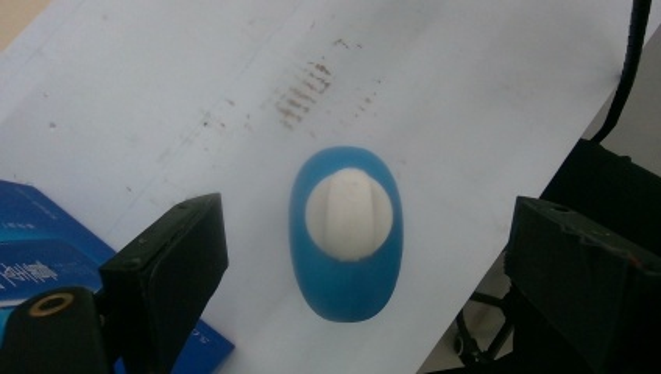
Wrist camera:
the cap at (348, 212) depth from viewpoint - 11.7 cm
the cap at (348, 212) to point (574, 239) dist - 6.5 cm
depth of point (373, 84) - 33.0 cm
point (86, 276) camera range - 24.0 cm
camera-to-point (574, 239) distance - 7.2 cm
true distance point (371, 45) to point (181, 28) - 19.2 cm
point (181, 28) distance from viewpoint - 33.7 cm
